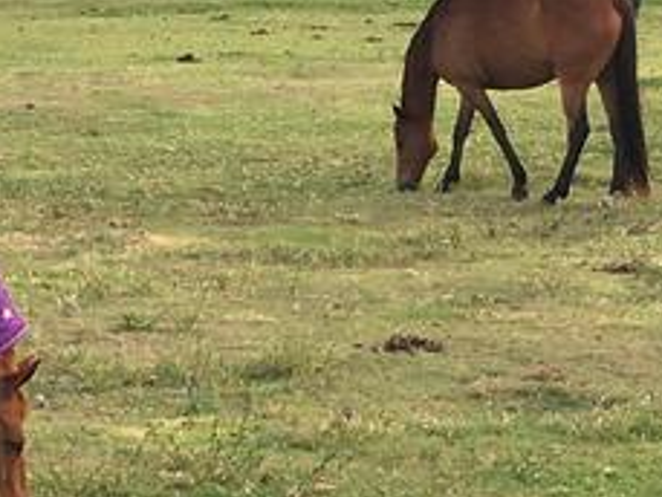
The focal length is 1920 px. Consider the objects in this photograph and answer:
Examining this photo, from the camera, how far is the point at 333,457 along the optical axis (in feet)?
23.1

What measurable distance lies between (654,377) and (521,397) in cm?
70

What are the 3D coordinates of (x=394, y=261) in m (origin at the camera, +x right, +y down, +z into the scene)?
(0.36, 0.07, 10.81)

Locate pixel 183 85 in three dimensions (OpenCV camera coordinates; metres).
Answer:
(-1.44, -1.60, 18.78)

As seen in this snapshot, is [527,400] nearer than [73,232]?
Yes

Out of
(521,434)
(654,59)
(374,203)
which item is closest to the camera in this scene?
(521,434)

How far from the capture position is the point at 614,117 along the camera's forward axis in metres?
12.3

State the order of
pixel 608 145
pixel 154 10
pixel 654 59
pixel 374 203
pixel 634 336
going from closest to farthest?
pixel 634 336 < pixel 374 203 < pixel 608 145 < pixel 654 59 < pixel 154 10

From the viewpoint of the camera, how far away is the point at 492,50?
1266cm

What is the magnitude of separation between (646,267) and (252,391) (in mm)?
3200

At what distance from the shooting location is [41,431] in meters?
7.45

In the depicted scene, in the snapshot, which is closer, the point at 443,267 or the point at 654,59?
the point at 443,267

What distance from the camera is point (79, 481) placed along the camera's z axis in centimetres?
676

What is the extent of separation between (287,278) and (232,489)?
368 cm

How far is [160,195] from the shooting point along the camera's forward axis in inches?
506

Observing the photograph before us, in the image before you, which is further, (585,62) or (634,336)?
(585,62)

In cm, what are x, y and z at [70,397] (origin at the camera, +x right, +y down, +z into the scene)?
(-109, 62, 805)

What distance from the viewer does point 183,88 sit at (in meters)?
18.5

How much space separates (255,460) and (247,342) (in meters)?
2.05

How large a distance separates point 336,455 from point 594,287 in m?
3.31

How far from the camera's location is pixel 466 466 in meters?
6.98

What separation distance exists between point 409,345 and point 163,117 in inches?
315

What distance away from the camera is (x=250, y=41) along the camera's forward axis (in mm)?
23229
